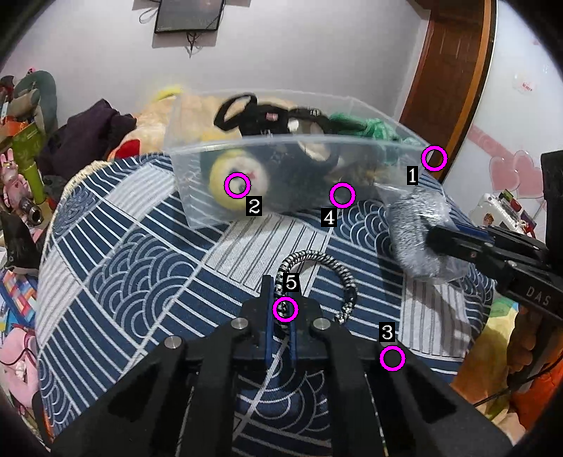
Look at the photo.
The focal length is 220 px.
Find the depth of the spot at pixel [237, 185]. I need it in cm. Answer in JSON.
{"answer_cm": 14.4}
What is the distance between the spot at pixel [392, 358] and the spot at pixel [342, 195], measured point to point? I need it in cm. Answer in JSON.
{"answer_cm": 16.0}
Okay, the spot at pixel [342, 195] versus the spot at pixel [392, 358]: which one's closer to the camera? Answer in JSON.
{"answer": "spot at pixel [392, 358]"}
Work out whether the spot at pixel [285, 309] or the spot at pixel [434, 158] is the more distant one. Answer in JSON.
{"answer": "spot at pixel [434, 158]"}
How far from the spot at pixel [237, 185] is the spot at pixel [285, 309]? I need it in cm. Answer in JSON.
{"answer_cm": 8.7}
